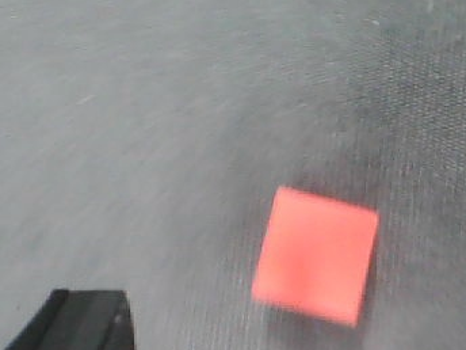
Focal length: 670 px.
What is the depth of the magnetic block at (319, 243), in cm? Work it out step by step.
Actual size ≈ 3.9 cm
Opposite edges: (302, 312), (331, 199)
Size in the image = √((331 − 302)² + (312 − 199)²) = 117 px
Distance from the camera = focal length × actual size / size in the image = 670 × 3.9 / 117 = 22.3 cm
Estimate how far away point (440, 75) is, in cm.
26.5
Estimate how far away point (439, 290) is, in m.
0.252
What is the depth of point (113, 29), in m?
0.279
